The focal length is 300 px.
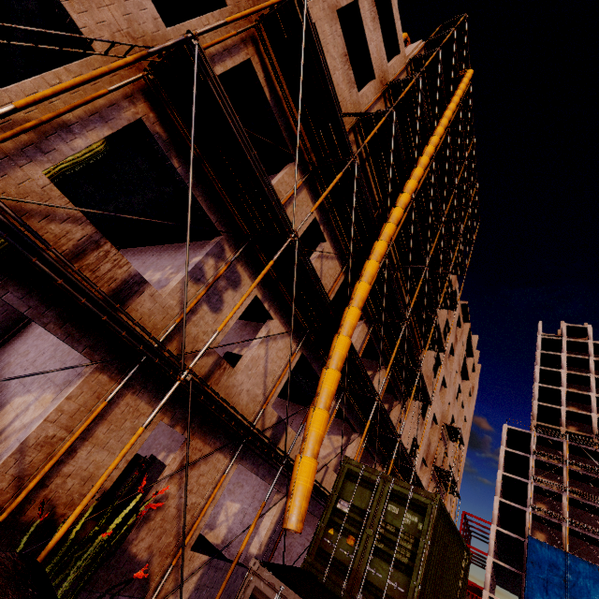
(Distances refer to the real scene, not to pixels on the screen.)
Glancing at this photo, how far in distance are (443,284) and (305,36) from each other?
18362 mm

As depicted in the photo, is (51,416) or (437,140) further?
(437,140)

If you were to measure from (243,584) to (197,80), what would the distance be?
26.7ft

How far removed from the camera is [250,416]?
29.3 ft

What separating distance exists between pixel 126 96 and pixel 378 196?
11265 millimetres

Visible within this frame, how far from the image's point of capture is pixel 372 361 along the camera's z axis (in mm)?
17953

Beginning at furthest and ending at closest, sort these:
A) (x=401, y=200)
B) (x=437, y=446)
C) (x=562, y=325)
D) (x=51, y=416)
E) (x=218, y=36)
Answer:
(x=562, y=325) > (x=437, y=446) > (x=401, y=200) > (x=218, y=36) > (x=51, y=416)

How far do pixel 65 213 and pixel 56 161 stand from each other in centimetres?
85

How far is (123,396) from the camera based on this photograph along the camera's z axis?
6.09 metres

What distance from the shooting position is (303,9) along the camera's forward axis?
728cm

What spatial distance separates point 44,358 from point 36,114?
241 inches

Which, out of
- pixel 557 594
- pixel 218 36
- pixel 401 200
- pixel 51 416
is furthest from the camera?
pixel 557 594

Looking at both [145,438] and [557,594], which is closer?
[145,438]

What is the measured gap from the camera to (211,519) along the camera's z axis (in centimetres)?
1534

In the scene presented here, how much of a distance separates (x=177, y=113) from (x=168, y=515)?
29.8ft

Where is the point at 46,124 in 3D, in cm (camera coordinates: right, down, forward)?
(-414, -286, 490)

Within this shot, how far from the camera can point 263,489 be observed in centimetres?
1533

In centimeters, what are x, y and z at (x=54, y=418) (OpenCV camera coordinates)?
(-427, 208, 523)

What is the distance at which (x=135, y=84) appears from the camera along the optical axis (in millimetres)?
5910

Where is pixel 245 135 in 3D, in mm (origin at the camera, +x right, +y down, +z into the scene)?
(-1068, -3261, 5945)

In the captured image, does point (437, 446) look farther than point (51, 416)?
Yes

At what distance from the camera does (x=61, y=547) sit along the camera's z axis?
543 centimetres

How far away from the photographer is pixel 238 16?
561 cm
